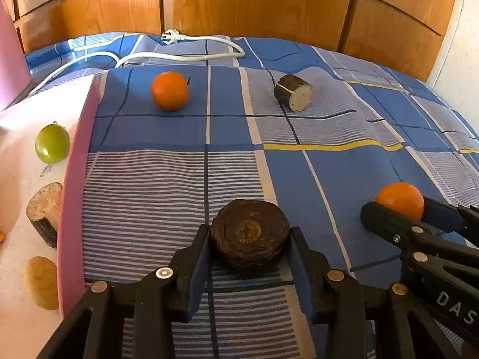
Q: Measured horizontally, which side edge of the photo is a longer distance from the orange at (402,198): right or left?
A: Left.
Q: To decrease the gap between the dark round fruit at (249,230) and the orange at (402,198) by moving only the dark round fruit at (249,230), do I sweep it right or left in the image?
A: Right.
